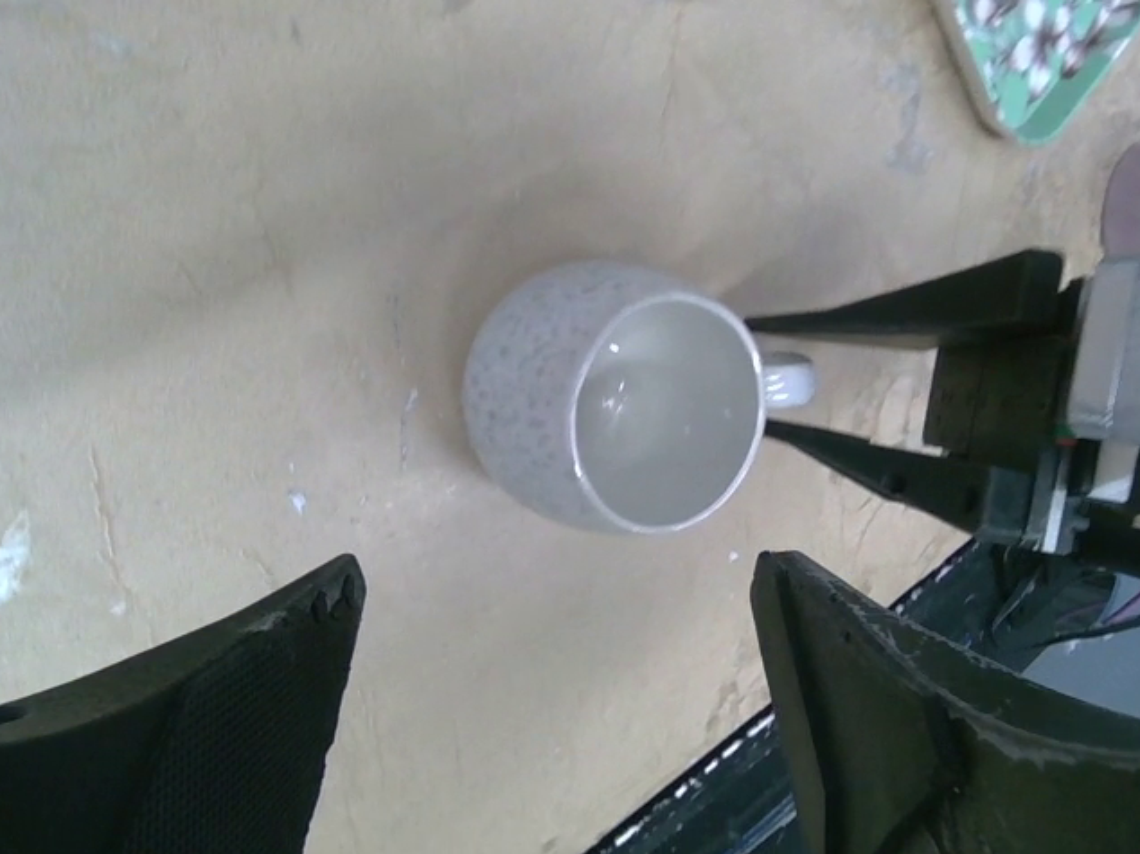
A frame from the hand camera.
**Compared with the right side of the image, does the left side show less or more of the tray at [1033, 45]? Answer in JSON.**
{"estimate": "less"}

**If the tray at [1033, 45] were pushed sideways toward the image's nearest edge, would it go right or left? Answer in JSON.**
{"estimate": "right"}

